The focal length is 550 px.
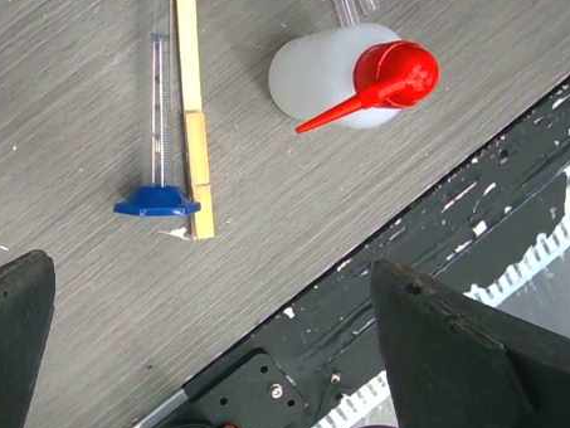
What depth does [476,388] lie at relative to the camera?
0.09 m

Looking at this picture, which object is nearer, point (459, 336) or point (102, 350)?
point (459, 336)

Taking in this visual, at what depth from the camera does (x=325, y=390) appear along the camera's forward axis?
0.46m

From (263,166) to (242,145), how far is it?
0.076ft

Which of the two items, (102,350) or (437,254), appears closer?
(102,350)

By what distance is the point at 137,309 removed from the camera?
0.39 metres

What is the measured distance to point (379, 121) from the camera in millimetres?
316

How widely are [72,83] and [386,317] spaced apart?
0.942ft

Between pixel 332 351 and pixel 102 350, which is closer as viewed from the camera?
pixel 102 350

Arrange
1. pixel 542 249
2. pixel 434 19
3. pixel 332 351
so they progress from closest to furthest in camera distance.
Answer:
pixel 434 19, pixel 332 351, pixel 542 249

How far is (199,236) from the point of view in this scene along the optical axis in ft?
1.25

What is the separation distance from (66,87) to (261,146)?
14.2 centimetres

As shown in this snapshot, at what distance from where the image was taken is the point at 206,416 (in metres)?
0.42

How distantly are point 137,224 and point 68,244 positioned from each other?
0.05 meters

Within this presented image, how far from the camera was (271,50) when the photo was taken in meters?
0.39

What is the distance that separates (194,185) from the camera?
1.218ft

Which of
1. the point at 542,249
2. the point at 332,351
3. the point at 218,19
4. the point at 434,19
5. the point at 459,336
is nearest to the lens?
the point at 459,336

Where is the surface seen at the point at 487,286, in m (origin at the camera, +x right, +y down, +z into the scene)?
(0.172, 0.062, 0.493)

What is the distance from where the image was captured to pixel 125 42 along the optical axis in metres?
0.35

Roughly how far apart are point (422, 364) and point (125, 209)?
25.8 centimetres

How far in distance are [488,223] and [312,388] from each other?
20.2 centimetres

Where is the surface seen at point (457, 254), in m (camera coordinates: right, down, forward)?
(0.142, 0.034, 0.477)

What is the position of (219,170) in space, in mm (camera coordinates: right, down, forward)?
(-48, -32, 392)
